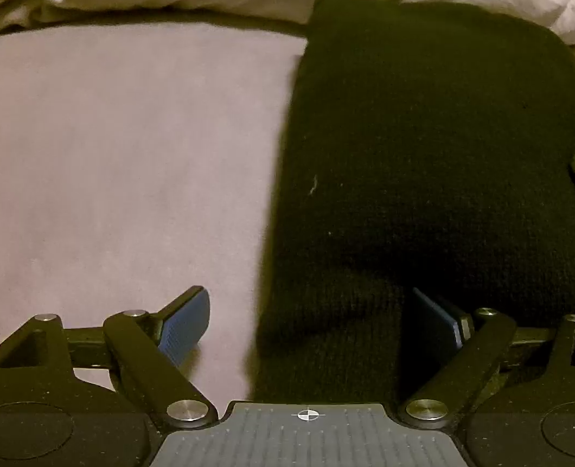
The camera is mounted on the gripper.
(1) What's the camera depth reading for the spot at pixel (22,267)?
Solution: It's roughly 6.9 inches from the lens.
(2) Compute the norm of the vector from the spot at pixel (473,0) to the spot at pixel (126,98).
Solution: It comes to 14.0 inches.
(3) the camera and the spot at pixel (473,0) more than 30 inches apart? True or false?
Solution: false
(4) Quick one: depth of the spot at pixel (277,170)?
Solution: It's roughly 9.6 inches from the lens.
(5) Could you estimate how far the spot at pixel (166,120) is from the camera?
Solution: Its depth is about 10.1 inches.
